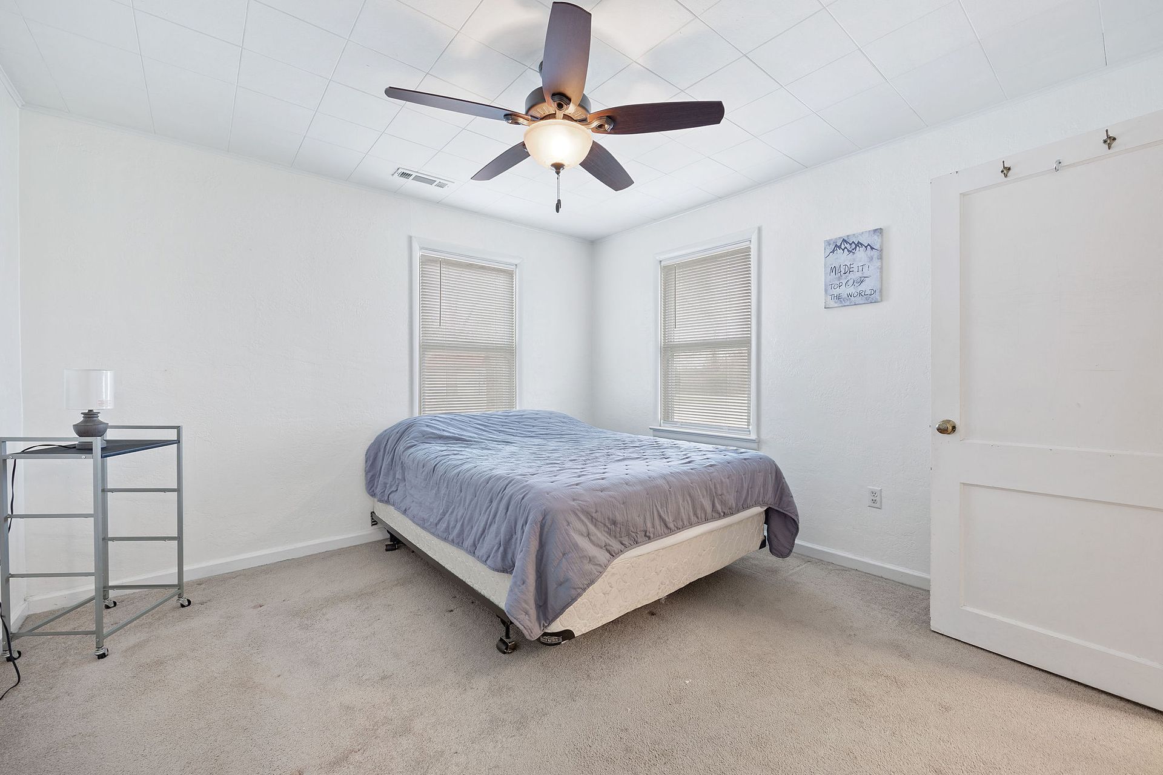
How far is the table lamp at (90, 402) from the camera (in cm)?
207.0
